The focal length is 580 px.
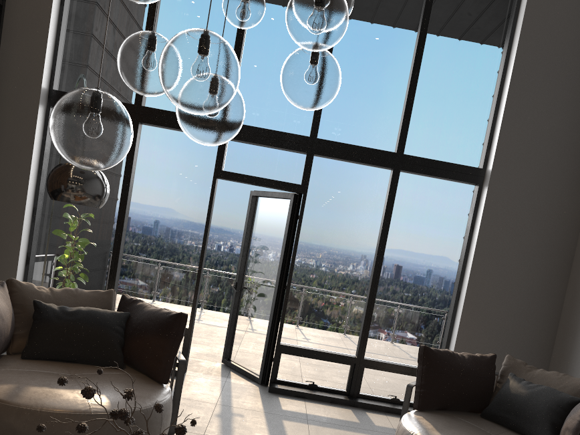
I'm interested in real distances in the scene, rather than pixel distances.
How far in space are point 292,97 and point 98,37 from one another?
167 inches

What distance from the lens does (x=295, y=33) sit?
178cm

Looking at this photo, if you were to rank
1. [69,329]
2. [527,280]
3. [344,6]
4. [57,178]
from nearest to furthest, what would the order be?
[344,6], [57,178], [69,329], [527,280]

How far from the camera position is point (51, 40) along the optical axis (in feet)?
18.8

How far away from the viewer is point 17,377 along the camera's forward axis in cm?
339

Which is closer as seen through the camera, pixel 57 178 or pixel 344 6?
pixel 344 6

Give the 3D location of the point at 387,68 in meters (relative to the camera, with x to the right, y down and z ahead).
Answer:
(0.95, -1.43, 5.95)

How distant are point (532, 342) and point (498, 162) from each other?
5.82ft

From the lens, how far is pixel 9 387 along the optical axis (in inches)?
127

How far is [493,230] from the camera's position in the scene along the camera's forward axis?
5.63 metres

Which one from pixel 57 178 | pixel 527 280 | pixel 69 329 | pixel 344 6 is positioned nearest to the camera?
pixel 344 6

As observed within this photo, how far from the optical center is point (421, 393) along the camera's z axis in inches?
171

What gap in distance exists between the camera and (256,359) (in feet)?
19.7

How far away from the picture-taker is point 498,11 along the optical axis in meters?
5.98

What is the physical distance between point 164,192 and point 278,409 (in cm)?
241

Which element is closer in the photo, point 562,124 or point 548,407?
point 548,407

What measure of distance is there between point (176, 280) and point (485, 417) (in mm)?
3177

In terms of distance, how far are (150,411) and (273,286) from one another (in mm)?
2673

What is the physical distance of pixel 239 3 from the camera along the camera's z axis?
2.30m

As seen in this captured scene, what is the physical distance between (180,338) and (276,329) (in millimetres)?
2035

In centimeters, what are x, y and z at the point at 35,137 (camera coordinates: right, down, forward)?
(-239, -73, 563)

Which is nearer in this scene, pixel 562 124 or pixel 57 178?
pixel 57 178

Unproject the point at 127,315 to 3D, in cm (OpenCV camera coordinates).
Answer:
(-117, 71, 416)
